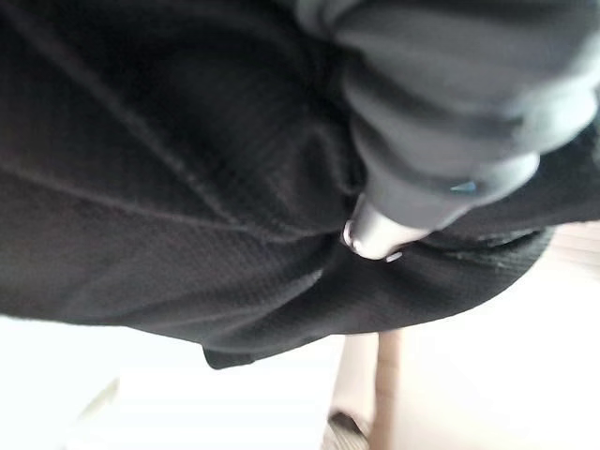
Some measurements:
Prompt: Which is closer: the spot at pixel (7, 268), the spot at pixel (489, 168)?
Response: The spot at pixel (489, 168)

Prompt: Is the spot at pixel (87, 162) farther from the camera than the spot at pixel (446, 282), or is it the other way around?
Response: The spot at pixel (446, 282)

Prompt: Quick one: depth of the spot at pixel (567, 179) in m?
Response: 0.074 m

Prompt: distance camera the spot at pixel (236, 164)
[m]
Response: 0.074 m

